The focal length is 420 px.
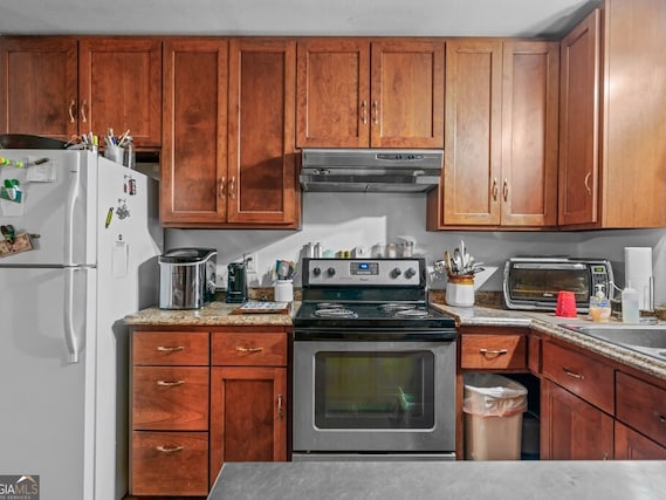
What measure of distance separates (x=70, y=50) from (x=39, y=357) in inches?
64.4

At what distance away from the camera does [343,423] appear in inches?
76.5

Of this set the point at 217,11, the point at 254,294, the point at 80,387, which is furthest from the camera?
the point at 254,294

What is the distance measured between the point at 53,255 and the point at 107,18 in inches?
50.1

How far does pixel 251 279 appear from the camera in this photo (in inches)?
103

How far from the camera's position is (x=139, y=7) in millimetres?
2068

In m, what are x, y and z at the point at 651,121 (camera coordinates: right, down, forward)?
(1.48, -0.60, 1.95)

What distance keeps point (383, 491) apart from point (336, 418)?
1.56 m

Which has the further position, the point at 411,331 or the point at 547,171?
the point at 547,171

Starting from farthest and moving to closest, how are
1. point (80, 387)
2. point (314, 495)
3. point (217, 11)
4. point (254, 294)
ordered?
1. point (254, 294)
2. point (217, 11)
3. point (80, 387)
4. point (314, 495)

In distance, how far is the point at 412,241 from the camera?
2.61 metres

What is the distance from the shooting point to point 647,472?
1.66 ft

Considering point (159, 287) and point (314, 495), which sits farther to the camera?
point (159, 287)

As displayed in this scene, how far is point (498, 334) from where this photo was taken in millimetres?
2004

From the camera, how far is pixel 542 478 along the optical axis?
0.50m

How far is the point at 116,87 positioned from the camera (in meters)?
2.31

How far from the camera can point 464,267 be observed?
7.91 feet

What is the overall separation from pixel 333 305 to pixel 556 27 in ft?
6.26

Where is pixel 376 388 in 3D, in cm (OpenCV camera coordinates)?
(20, 64, 196)

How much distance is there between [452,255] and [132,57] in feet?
6.99

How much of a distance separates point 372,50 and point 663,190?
1583 mm

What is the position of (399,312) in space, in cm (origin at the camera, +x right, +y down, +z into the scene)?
(34, 32, 217)
